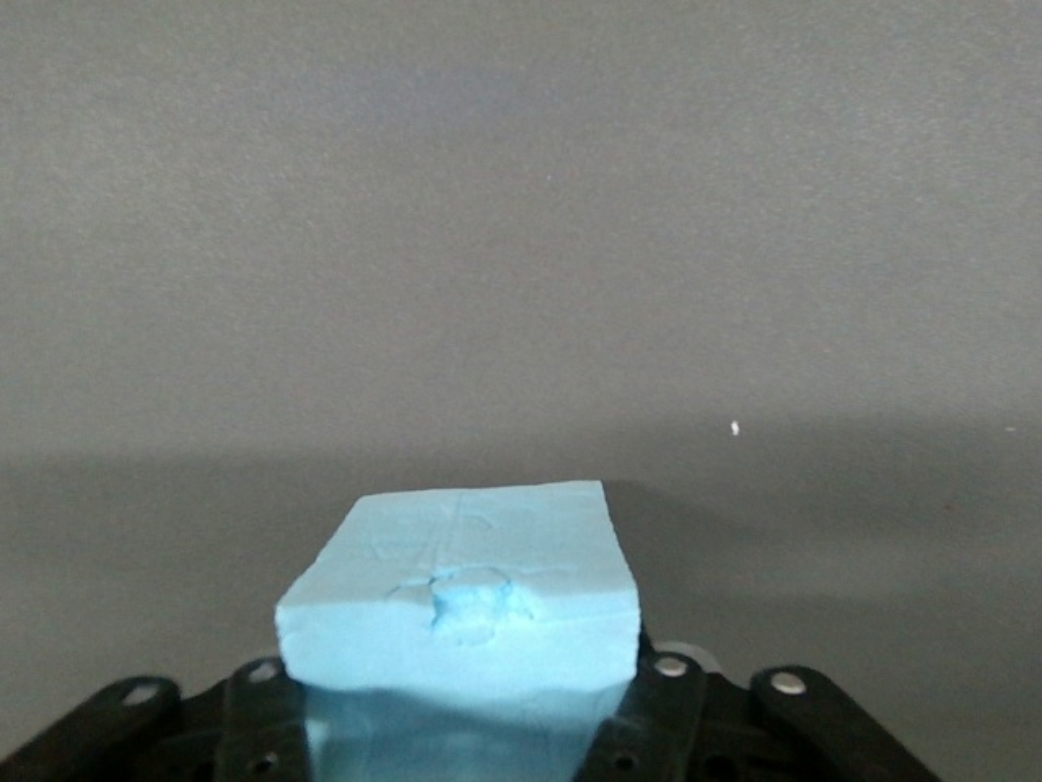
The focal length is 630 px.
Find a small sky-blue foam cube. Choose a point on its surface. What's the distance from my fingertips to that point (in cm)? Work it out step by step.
Where the fingertips would meet: pixel (486, 636), depth ≈ 16.4 cm
Small sky-blue foam cube: pixel (463, 593), depth ≈ 10.5 cm
Forward = object depth − fingertip depth = 10.5 − 16.4 = -5.9 cm
Right of the fingertips ≈ 0.0 cm
Down from the fingertips ≈ -3.0 cm
Total distance = √(forward² + right² + down²) = √((-5.9)² + 0.0² + (-3.0)²) = 6.6 cm
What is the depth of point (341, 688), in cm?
10.6
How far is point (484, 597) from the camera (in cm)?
10.5
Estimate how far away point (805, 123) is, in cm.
15.4
